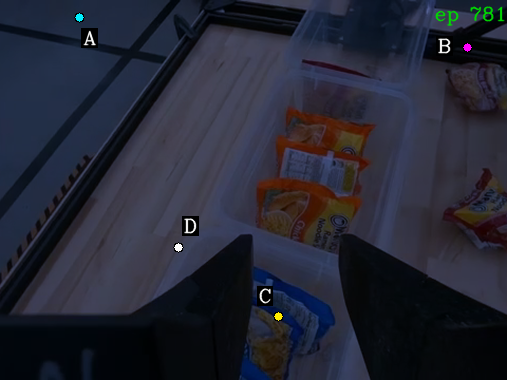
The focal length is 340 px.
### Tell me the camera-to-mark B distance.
Roughly 67.4 centimeters.

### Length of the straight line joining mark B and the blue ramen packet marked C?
Roughly 67.1 centimeters.

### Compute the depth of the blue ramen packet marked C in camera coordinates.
Roughly 35.3 centimeters.

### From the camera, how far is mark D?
Roughly 51.3 centimeters.

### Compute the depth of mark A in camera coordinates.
Roughly 247.2 centimeters.

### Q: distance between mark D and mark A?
Roughly 261.0 centimeters.

